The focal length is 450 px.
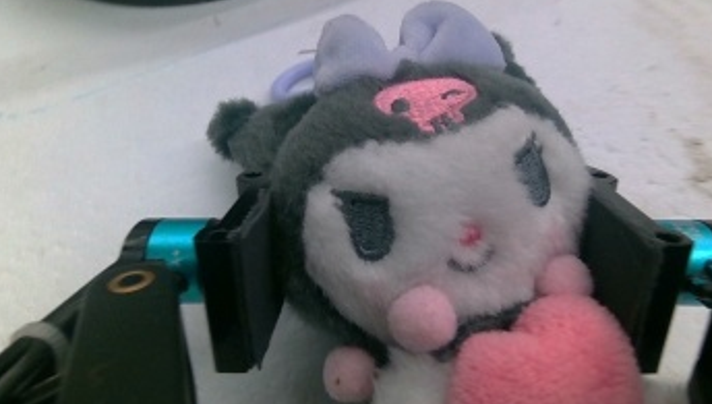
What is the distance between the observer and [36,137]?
139mm

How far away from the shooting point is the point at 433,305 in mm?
71

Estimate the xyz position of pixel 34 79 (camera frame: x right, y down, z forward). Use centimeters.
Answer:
(-10.5, -4.0, 15.0)

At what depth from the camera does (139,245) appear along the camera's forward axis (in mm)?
79

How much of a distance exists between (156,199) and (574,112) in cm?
13.0

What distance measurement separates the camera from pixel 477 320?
0.241ft

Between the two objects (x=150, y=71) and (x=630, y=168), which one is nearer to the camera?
(x=630, y=168)

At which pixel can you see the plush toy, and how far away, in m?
[427, 251], 0.074 m

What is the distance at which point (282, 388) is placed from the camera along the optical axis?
0.351 ft

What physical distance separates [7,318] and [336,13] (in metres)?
0.134

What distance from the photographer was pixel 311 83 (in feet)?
0.483

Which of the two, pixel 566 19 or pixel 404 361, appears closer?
pixel 404 361

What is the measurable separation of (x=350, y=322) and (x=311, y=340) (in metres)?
0.029

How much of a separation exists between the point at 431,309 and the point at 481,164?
0.99 inches

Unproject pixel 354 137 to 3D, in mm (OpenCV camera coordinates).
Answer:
(0, -11, 77)

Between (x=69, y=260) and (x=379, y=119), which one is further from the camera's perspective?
(x=69, y=260)

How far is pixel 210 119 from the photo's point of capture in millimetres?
141

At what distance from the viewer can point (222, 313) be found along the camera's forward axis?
0.076 m
